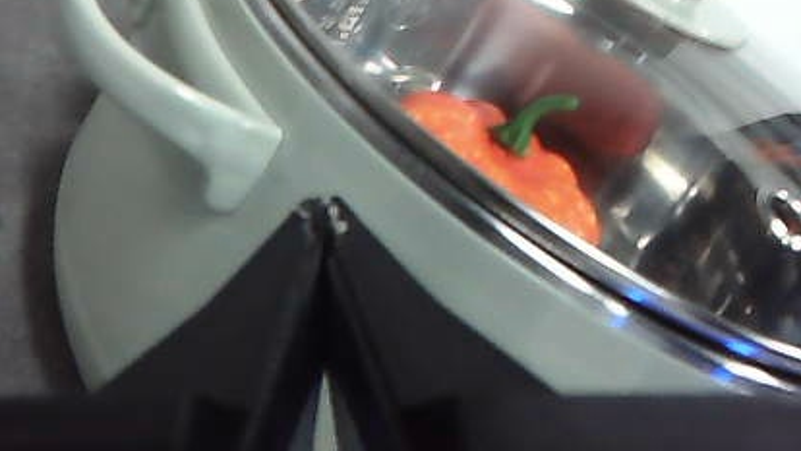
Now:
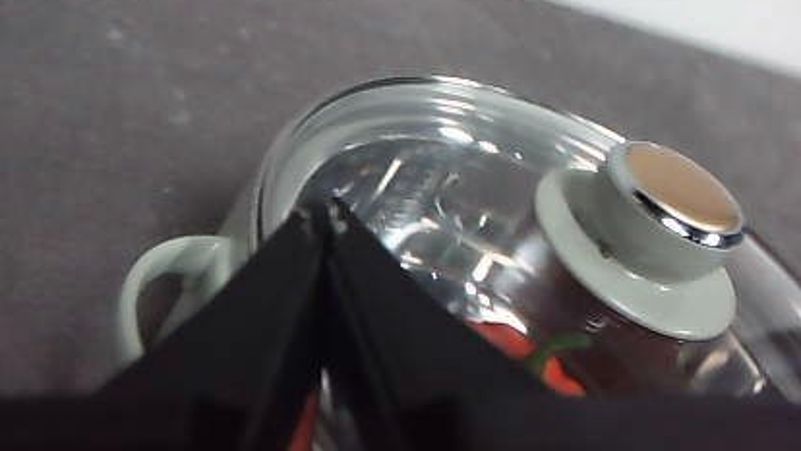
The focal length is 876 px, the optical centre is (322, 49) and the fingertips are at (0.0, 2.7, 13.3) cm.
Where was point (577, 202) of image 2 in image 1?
out of view
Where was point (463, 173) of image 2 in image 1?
out of view
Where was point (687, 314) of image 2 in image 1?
[704, 22]
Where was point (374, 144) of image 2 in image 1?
out of view
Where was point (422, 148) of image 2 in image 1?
out of view
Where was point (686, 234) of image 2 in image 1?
out of view
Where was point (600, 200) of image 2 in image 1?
out of view
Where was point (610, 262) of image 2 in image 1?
out of view
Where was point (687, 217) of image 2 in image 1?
out of view
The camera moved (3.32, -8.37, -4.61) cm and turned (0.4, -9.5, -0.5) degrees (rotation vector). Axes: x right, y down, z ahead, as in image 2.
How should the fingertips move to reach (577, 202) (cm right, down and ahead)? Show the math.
Same point in image 1: out of view, so can't triangulate
Depth by eye ≈ 28.6 cm
Right of the camera = (x - centre x) · depth / focal length = (577 - 322) · 28.6 / 876 = 8.3 cm
Down from the camera = (y - centre y) · depth / focal length = (202 - 49) · 28.6 / 876 = 5.0 cm
Offset = (right, down, depth) - fingertips = (8.3, 5.0, 28.6) - (0.0, 2.7, 13.3) = (8.3, 2.3, 15.3) cm
Is that point where the fingertips would close? no
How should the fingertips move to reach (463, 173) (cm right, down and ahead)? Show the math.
Same point in image 1: out of view, so can't triangulate
Depth by eye ≈ 38.6 cm
Right of the camera = (x - centre x) · depth / focal length = (463 - 322) · 38.6 / 876 = 6.2 cm
Down from the camera = (y - centre y) · depth / focal length = (173 - 49) · 38.6 / 876 = 5.5 cm
Offset = (right, down, depth) - fingertips = (6.2, 5.5, 38.6) - (0.0, 2.7, 13.3) = (6.2, 2.8, 25.3) cm
Is that point where the fingertips would close? no
